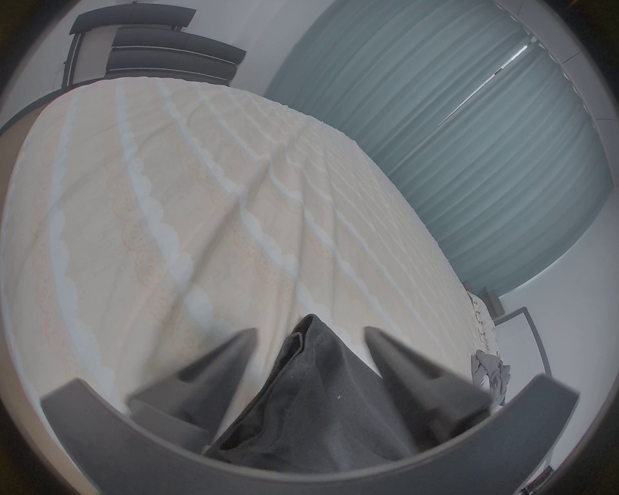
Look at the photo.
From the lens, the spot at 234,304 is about 104 millimeters away.
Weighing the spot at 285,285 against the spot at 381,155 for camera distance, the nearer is the spot at 285,285.
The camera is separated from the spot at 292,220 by 178 millimeters.
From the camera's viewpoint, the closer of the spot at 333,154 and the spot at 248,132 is the spot at 248,132.
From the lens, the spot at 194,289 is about 92 millimeters away.
